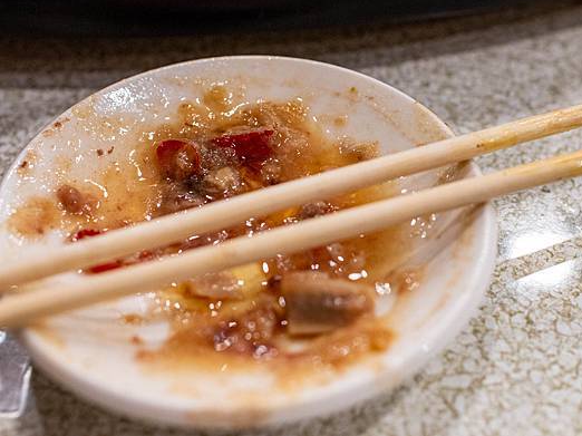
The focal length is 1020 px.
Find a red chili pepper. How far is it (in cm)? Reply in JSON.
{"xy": [249, 145], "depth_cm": 31.5}
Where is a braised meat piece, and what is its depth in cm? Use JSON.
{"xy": [322, 302], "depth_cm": 26.4}
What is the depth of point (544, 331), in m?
0.292
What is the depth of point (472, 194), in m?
0.276
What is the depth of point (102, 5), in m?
0.355
